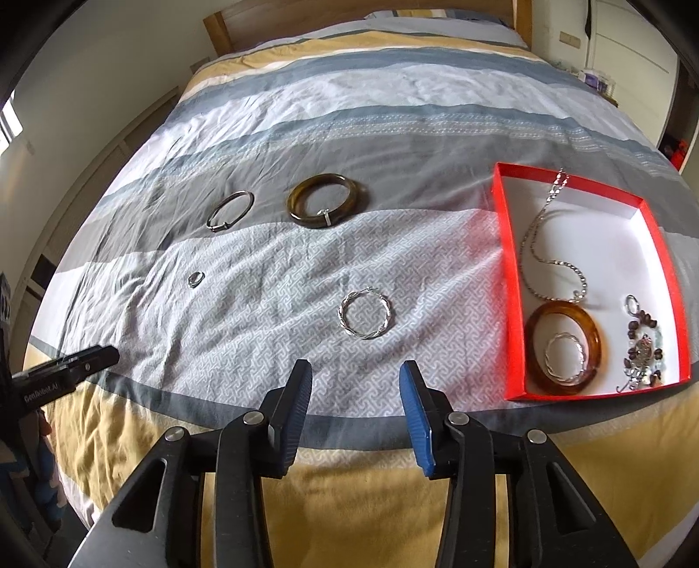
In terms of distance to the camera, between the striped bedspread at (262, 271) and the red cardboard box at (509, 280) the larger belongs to the striped bedspread.
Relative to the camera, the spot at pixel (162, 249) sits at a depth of 11.4 in.
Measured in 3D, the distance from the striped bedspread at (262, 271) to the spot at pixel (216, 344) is 3.1 in.
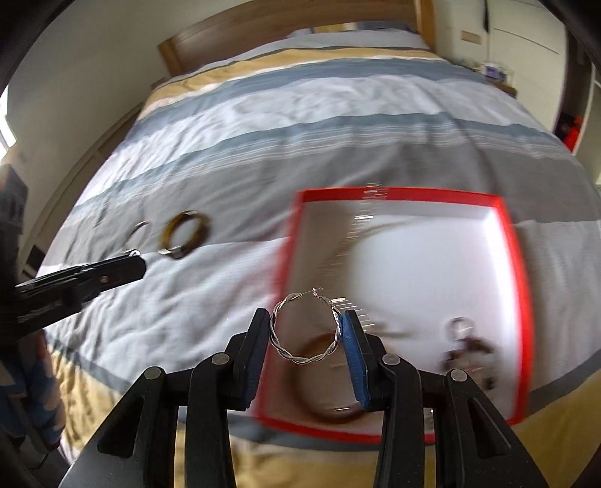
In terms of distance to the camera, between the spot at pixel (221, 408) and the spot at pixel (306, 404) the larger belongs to the spot at pixel (306, 404).
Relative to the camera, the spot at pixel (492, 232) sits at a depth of 7.0 in.
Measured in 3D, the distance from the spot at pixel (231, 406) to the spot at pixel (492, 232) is 10.1 in.
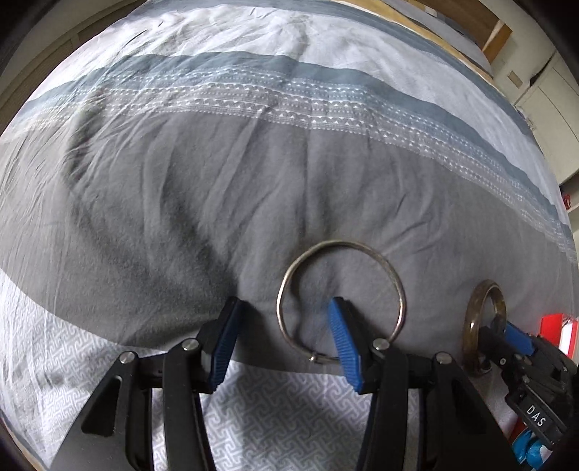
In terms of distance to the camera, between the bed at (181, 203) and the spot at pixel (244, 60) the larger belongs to the spot at pixel (244, 60).
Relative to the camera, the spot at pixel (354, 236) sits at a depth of 4.4 in.
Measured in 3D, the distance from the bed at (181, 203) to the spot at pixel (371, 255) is 4.0 in.
